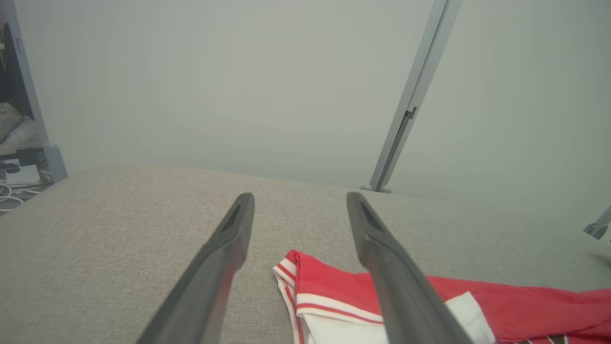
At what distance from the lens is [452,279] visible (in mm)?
259

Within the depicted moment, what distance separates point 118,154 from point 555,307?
0.963 m

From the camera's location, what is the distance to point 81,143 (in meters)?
0.658

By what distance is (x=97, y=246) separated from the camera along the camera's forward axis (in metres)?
0.226

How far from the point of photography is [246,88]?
24.65 inches

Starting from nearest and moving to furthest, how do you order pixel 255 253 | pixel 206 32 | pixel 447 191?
pixel 255 253 < pixel 206 32 < pixel 447 191

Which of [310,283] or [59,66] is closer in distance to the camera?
[310,283]

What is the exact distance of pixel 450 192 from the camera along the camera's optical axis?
2.673 ft

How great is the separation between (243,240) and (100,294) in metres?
0.196

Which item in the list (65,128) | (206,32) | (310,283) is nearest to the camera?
(310,283)

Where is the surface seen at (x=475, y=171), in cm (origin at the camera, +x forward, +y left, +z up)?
(78.1, -58.0, 0.2)

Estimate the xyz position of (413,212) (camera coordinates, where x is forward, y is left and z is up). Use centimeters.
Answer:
(40.4, -18.9, -7.0)

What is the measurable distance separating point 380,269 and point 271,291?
17.1cm

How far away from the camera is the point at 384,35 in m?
0.592

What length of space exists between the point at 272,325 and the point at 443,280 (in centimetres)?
19.7

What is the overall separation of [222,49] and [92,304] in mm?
579

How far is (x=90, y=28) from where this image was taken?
0.540m

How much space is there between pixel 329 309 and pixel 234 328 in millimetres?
77

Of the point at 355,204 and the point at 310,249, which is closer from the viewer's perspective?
the point at 355,204

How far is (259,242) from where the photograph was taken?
266 mm

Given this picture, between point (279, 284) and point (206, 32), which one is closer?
point (279, 284)

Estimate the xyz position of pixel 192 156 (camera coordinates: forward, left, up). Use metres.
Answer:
(0.697, 0.335, 0.046)

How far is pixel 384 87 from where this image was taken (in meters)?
0.647
